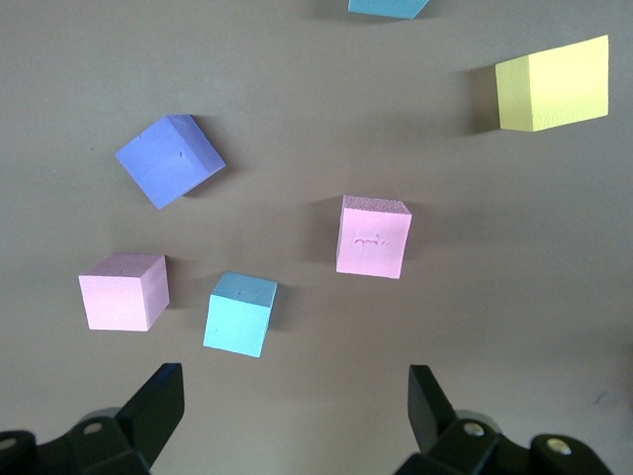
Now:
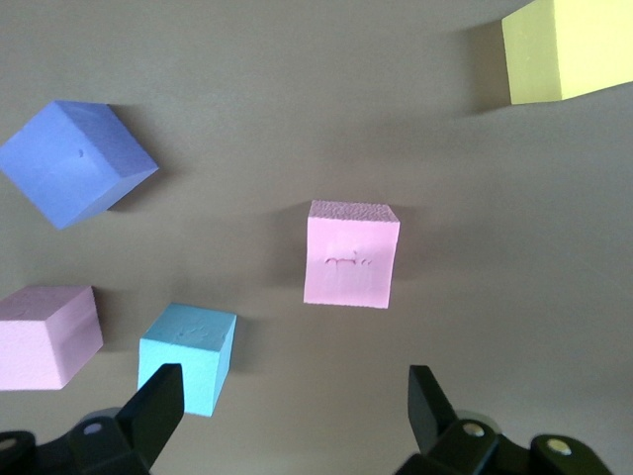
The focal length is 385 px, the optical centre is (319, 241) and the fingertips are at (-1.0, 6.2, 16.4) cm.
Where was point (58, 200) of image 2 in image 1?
[160, 187]
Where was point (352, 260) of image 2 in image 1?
[374, 241]
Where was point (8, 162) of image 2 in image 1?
[127, 158]
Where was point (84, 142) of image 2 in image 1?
[184, 146]
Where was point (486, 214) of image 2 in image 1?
[477, 211]
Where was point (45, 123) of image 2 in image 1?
[158, 131]
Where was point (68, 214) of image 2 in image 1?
[166, 198]
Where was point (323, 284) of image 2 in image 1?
[352, 258]
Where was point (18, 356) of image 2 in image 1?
[118, 304]
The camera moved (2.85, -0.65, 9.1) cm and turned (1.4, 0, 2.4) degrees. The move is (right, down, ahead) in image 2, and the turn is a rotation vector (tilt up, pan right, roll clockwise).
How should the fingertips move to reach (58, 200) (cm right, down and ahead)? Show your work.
Same point in image 1: (160, 187)
Lens distortion: small
Without the rotation = (160, 187) rotated by (-1.4, 0, -2.4) degrees = (159, 203)
Disparity in x = 159 - 58 = 101 px
Pixels from centre = 159 - 319 = -160 px
Depth = (focal length * move right - pixels from centre * move ahead) / disparity = (385 * 2.85 - (-160) * 9.1) / 101 = (1097.25 - (-1456)) / 101 = 2553.25 / 101 = 25.3 cm
Right of the camera ~ -17.4 cm
Down from the camera ~ -2.7 cm
From the fingertips = (right, down, depth) - fingertips = (-17.4, -2.7, 25.3) - (-1.0, 6.2, 16.4) = (-16.4, -8.9, 8.9) cm
Would the fingertips close on that exact spot? no
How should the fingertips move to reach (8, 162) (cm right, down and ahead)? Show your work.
Same point in image 1: (127, 158)
Lens distortion: small
Without the rotation = (127, 158) rotated by (-1.4, 0, -2.4) degrees = (125, 176)
Disparity in x = 125 - 8 = 117 px
Pixels from centre = 125 - 319 = -194 px
Depth = (focal length * move right - pixels from centre * move ahead) / disparity = (385 * 2.85 - (-194) * 9.1) / 117 = (1097.25 - (-1765.4)) / 117 = 2862.65 / 117 = 24.5 cm
Right of the camera ~ -20.1 cm
Down from the camera ~ -5.1 cm
From the fingertips = (right, down, depth) - fingertips = (-20.1, -5.1, 24.5) - (-1.0, 6.2, 16.4) = (-19.1, -11.3, 8.1) cm
Would the fingertips close on that exact spot? no
